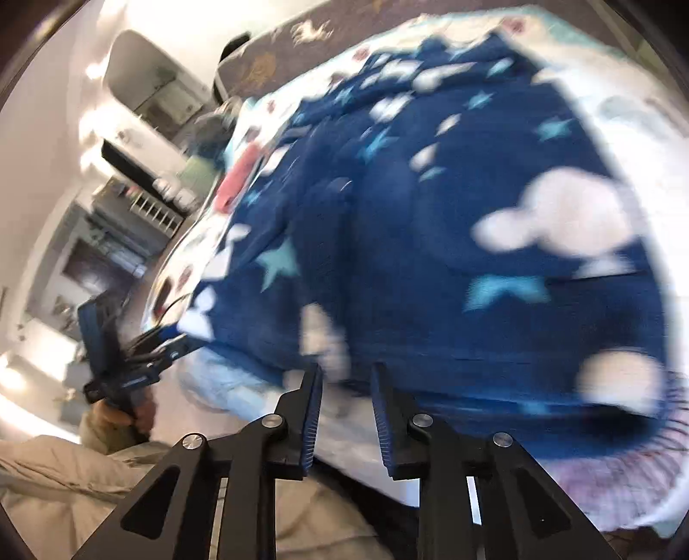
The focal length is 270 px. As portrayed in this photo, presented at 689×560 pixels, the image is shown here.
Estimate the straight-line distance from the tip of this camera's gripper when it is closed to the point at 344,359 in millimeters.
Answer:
15

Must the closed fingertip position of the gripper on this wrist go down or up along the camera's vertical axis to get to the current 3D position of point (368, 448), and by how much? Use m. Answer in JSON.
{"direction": "down", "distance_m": 0.046}

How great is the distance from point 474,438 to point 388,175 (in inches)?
6.75

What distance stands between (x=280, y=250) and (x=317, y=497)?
0.200 metres

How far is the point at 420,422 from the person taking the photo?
73 millimetres

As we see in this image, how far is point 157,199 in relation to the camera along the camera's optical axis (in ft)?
9.391

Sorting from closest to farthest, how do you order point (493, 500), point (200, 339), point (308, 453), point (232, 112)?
point (493, 500), point (308, 453), point (200, 339), point (232, 112)

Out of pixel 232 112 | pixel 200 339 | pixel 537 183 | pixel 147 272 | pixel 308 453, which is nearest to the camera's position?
pixel 308 453

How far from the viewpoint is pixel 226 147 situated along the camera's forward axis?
3.391ft

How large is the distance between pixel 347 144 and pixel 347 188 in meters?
0.087

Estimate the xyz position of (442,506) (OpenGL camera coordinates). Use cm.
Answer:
(2.1, -4.5, -4.3)

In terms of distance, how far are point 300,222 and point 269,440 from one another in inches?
6.17

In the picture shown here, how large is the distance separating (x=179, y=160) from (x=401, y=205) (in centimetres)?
319.8

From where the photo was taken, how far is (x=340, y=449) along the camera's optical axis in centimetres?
14.7

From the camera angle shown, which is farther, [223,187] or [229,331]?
[223,187]

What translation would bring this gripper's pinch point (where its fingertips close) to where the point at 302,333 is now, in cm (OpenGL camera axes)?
(-2.8, 1.8, -2.8)

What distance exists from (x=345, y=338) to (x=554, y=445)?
0.124 meters

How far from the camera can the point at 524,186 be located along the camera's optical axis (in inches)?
4.26

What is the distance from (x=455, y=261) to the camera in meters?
0.121

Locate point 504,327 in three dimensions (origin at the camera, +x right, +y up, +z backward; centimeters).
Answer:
(6.7, -1.0, -9.9)

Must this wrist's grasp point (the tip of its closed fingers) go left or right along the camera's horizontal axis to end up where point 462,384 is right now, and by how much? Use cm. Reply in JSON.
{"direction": "right", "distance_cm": 5.0}

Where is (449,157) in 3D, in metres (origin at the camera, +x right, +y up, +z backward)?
(0.068, 0.097, -0.148)

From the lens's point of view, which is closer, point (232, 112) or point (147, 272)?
point (232, 112)

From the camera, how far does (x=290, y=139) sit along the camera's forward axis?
36.3 centimetres

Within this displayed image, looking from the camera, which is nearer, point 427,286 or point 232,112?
point 427,286

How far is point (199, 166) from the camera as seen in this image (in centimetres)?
106.0

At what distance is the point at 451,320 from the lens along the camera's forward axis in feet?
0.379
